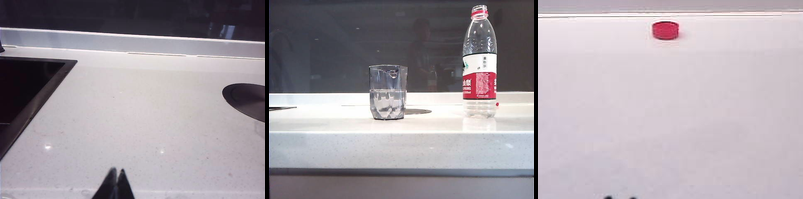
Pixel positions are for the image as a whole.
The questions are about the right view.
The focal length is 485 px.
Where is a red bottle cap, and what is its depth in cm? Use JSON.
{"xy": [665, 30], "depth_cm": 58.9}
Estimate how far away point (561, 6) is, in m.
0.65
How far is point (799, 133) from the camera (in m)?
0.39
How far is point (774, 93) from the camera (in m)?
0.45
